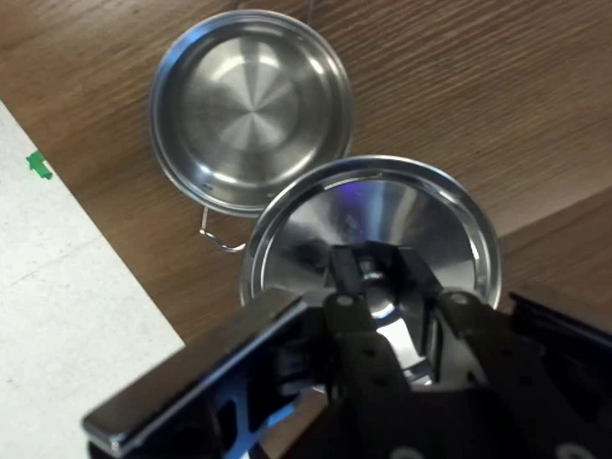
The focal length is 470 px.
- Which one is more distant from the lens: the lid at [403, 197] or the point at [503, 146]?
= point at [503, 146]
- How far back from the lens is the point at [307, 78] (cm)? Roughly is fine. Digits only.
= 24
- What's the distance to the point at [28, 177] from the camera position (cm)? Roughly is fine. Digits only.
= 99
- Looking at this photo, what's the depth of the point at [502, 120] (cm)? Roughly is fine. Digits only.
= 27
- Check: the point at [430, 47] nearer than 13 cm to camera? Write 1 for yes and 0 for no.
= 0
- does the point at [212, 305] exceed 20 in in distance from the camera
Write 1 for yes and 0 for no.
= 0
